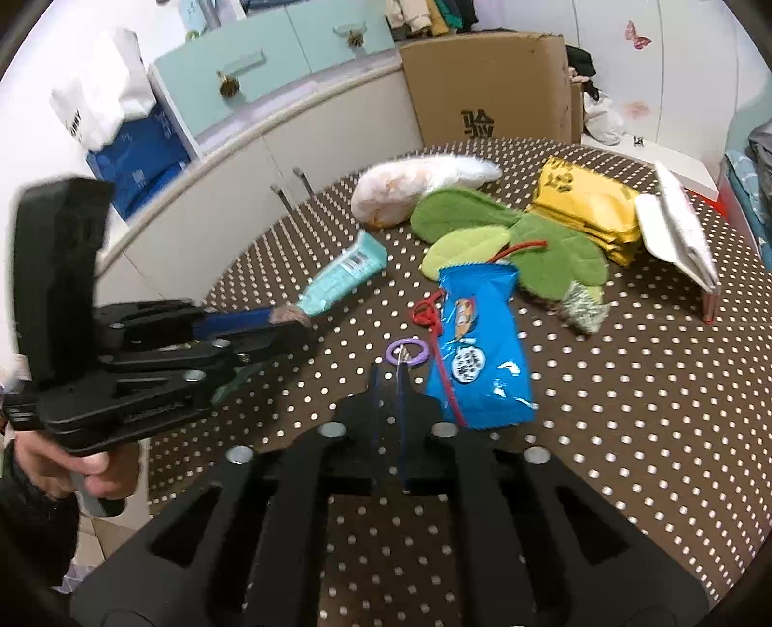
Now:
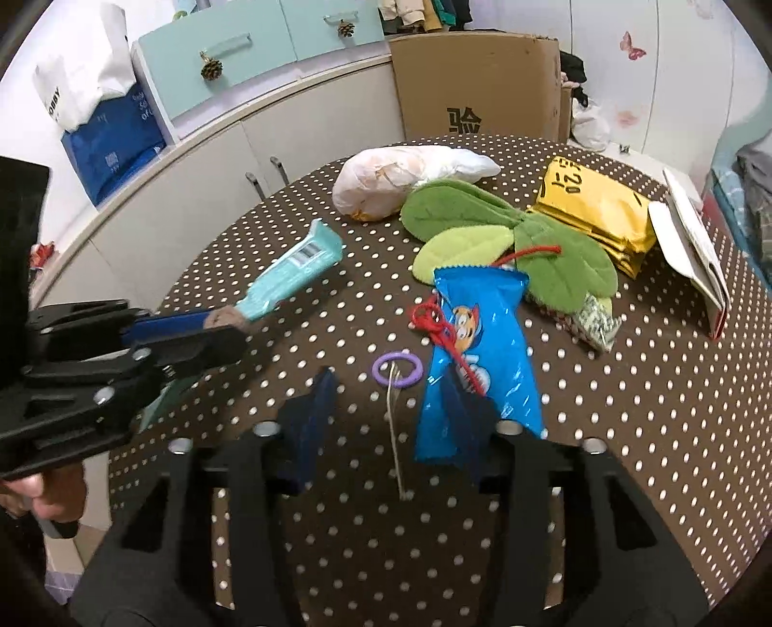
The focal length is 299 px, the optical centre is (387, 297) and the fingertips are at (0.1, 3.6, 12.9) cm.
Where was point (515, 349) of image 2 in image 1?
[507, 334]
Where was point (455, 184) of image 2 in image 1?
[457, 191]
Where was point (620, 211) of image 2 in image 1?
[609, 206]
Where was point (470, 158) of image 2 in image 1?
[472, 166]
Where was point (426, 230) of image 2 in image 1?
[433, 233]
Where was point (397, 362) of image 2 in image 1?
[406, 346]
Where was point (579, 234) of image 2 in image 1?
[570, 229]
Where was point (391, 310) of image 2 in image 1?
[404, 304]
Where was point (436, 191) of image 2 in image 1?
[441, 198]
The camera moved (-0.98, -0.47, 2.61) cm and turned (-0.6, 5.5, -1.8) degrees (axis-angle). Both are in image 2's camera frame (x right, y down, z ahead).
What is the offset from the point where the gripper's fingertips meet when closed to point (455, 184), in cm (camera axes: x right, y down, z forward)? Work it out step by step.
Same point in image 1: (457, 191)
Lens distortion: small
Without the rotation = (457, 191) rotated by (0.6, -5.5, 1.8) degrees = (431, 191)
Parallax in x = 431 - 455 = -24 px
Pixels from centre = 431 - 387 = 44 px
Depth = (focal length * move right - pixels from centre * move ahead) / parallax = (299 * (-0.98) - 44 * 2.61) / (-24) = (-293.02 - 114.84) / (-24) = -407.86 / (-24) = 17.0 cm
Right of the camera ~ 4.1 cm
Down from the camera ~ -6.9 cm
Offset = (right, down, depth) - fingertips = (4.1, -6.9, 17.0) - (0.1, 3.6, 12.9) = (4.0, -10.5, 4.1) cm
Between the fingers? no
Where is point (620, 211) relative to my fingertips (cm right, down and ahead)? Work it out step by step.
Same point in image 1: (609, 206)
Lens distortion: too large to triangulate
Depth by eye ~ 13.3 cm
Right of the camera ~ 14.0 cm
Down from the camera ~ -5.1 cm
Offset = (right, down, depth) - fingertips = (14.0, -5.1, 13.3) - (0.1, 3.6, 12.9) = (13.9, -8.7, 0.4) cm
Between the fingers? no
